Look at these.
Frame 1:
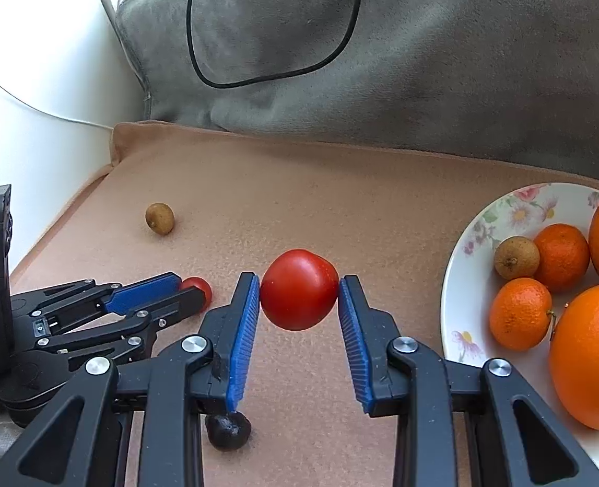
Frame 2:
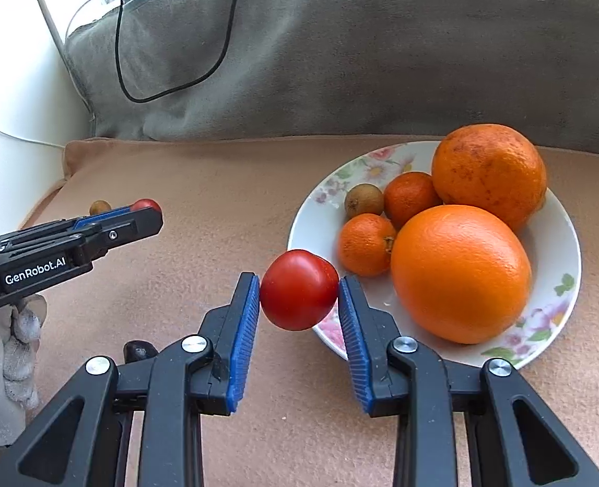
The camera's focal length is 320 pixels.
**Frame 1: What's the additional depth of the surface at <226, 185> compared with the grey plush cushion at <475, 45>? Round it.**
16 cm

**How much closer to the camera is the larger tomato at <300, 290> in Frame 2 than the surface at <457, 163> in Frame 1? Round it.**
10 cm

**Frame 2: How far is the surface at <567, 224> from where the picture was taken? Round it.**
15 cm

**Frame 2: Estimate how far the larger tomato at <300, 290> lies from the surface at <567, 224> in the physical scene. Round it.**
17 cm

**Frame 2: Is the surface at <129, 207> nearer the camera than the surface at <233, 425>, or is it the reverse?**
the surface at <233, 425>

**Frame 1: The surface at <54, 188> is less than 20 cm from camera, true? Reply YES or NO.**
NO

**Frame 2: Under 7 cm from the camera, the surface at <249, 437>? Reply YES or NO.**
NO

